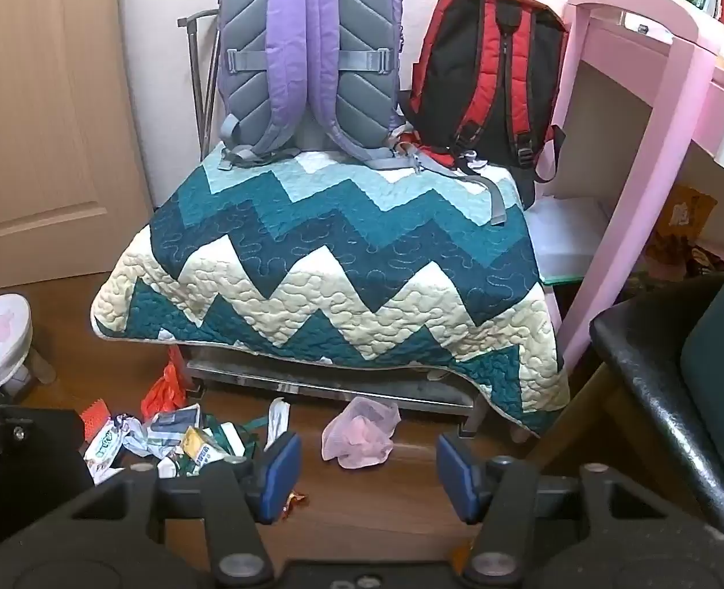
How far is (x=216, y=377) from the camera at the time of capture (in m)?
0.790

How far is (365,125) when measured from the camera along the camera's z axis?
737 mm

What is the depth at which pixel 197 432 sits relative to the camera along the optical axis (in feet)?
2.440

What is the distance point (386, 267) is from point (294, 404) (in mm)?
414

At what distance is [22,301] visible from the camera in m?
0.802

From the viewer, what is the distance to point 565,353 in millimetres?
622

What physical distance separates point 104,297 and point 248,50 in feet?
1.578

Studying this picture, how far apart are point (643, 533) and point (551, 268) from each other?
78.6 centimetres

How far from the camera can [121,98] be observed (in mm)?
825

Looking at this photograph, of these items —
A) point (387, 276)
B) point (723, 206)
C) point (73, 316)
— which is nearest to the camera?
point (387, 276)

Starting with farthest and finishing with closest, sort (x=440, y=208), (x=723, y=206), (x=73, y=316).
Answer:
(x=73, y=316) → (x=723, y=206) → (x=440, y=208)

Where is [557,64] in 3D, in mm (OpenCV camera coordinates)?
(363, -449, 668)

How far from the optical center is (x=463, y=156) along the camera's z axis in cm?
77.3

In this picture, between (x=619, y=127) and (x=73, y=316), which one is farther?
(x=73, y=316)

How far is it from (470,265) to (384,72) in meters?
0.368

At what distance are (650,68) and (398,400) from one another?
26.99 inches

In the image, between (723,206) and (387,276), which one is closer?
(387,276)

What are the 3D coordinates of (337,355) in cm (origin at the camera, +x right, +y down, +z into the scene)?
(-3.8, 9.6, 66.9)

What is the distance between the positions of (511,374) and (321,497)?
409 millimetres

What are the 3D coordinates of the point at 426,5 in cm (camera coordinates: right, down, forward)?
(12.0, -56.8, 68.8)

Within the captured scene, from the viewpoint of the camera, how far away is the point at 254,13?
1.875 feet

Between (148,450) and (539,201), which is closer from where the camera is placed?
(148,450)

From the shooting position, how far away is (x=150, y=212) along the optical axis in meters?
1.070
